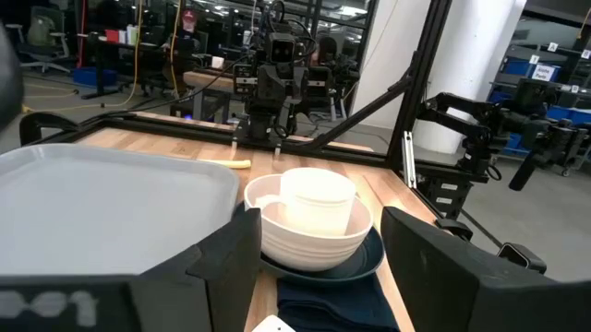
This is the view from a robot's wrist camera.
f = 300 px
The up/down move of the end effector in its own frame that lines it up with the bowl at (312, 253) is 0.12 m down.
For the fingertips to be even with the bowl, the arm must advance 0.14 m.
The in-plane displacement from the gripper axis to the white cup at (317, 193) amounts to 0.01 m right and 0.08 m down.
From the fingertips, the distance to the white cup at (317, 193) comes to 0.21 m.
